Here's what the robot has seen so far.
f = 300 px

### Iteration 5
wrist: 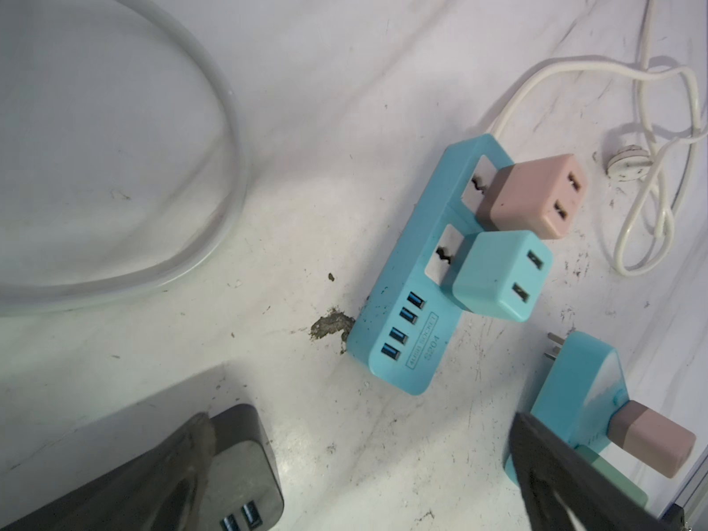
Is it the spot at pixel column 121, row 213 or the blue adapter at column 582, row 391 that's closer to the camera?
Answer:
the spot at pixel column 121, row 213
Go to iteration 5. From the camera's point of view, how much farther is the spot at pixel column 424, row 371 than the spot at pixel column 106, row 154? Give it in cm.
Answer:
~4.4cm

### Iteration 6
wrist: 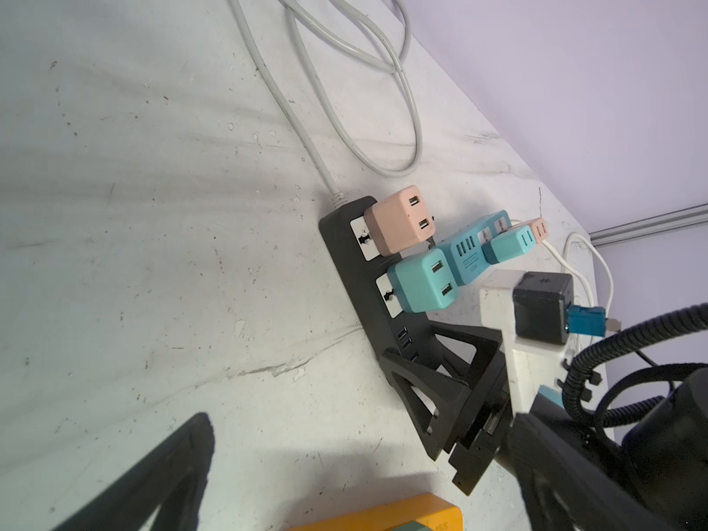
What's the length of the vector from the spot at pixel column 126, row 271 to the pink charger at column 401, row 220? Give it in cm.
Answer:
~17.7cm
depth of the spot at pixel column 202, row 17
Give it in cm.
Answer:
~23.6cm
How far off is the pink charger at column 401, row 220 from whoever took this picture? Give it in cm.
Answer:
~22.3cm

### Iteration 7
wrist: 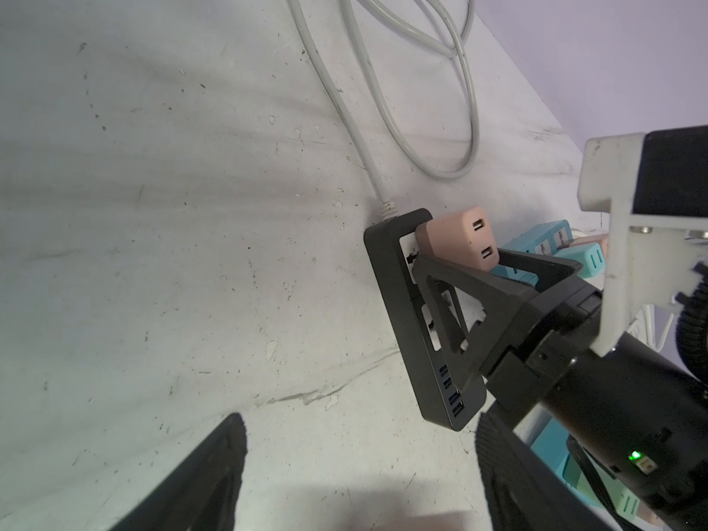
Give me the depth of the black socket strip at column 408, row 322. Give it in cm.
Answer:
~22.1cm
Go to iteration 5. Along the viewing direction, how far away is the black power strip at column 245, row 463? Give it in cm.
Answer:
~14.5cm
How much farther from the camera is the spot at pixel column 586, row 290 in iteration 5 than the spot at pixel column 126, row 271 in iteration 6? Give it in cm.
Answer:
12.0cm

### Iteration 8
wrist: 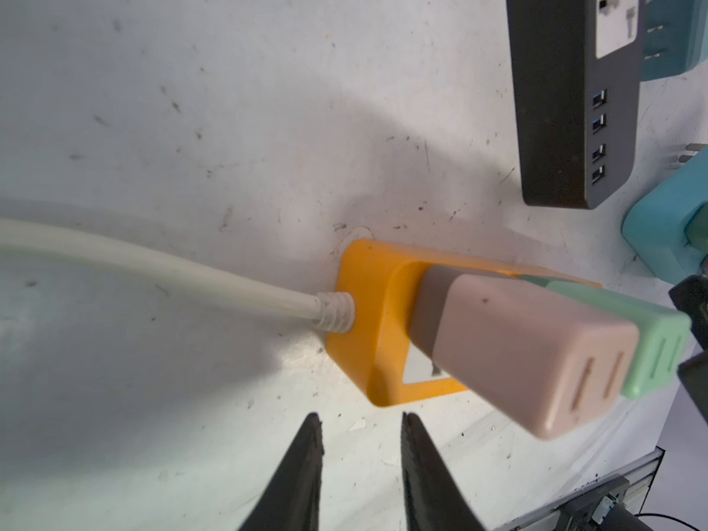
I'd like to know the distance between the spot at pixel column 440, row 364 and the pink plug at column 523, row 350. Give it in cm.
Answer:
~2.5cm

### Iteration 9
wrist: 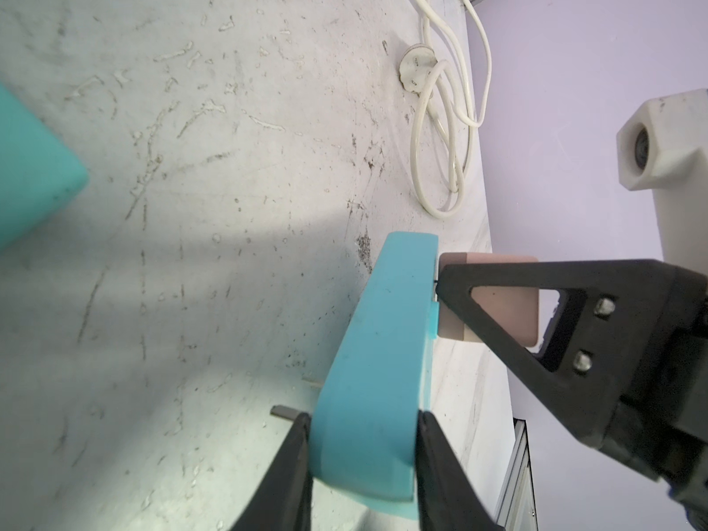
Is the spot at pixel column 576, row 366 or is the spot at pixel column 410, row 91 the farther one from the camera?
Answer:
the spot at pixel column 410, row 91
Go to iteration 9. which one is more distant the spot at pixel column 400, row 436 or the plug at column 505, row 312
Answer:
the plug at column 505, row 312

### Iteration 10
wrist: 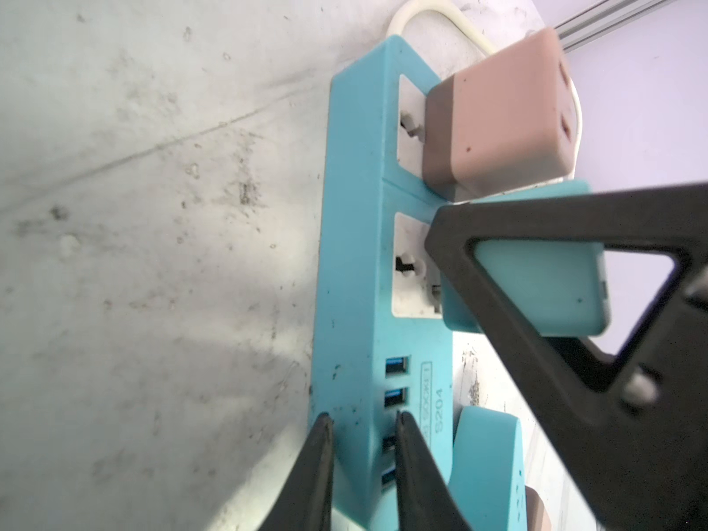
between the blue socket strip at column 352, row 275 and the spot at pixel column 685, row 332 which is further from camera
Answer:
the blue socket strip at column 352, row 275
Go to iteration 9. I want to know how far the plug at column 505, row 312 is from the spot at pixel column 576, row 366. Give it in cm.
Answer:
~3.3cm
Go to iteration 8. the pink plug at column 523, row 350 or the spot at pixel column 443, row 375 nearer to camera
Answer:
the pink plug at column 523, row 350
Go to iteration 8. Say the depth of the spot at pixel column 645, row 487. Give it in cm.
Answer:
~53.1cm
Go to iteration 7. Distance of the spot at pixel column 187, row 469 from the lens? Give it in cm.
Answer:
~7.2cm
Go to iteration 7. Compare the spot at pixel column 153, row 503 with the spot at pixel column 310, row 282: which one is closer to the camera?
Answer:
the spot at pixel column 153, row 503
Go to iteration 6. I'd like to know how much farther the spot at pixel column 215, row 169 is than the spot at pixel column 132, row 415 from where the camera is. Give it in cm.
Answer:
~5.1cm
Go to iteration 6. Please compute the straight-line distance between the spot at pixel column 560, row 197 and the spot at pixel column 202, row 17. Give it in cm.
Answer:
~74.8cm
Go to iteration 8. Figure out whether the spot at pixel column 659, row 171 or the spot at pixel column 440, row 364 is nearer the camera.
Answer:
the spot at pixel column 440, row 364
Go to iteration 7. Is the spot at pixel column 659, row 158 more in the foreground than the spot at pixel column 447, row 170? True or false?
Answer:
true
